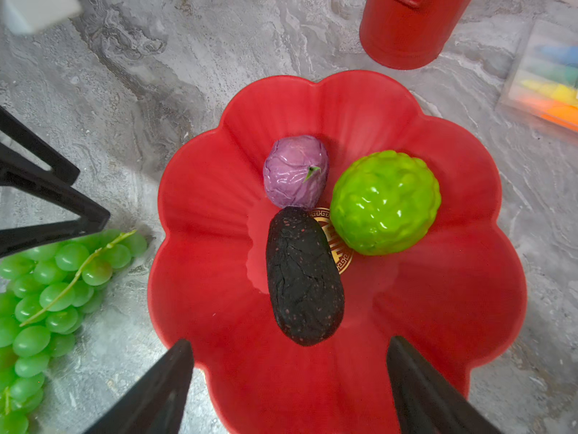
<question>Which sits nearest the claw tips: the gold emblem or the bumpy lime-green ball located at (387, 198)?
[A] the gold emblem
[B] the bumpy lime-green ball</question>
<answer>B</answer>
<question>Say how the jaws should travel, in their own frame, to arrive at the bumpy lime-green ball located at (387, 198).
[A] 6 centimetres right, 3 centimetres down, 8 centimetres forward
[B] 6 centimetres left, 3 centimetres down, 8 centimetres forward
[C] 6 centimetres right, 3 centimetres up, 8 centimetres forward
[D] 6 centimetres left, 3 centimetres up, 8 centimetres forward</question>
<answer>C</answer>
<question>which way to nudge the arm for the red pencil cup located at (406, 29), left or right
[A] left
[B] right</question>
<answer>B</answer>
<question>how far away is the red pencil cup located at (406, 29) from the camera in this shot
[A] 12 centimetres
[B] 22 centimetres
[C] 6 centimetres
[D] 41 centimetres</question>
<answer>B</answer>
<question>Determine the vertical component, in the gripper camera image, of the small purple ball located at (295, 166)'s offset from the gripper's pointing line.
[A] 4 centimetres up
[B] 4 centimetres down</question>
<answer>A</answer>
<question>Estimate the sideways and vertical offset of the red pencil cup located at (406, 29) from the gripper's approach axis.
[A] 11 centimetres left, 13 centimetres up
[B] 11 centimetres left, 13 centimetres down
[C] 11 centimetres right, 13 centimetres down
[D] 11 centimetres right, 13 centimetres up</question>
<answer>D</answer>
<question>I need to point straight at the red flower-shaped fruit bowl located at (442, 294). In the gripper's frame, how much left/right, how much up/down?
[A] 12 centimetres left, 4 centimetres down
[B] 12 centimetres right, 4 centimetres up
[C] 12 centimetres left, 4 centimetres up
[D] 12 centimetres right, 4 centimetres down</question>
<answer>D</answer>
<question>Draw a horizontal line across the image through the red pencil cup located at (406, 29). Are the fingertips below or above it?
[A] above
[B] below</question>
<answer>B</answer>
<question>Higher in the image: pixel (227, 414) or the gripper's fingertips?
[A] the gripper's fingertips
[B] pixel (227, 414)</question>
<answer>A</answer>
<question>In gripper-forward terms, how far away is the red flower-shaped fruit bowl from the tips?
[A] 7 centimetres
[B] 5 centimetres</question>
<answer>A</answer>
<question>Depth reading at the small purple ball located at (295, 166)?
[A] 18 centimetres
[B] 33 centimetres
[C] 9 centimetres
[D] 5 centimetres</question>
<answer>A</answer>
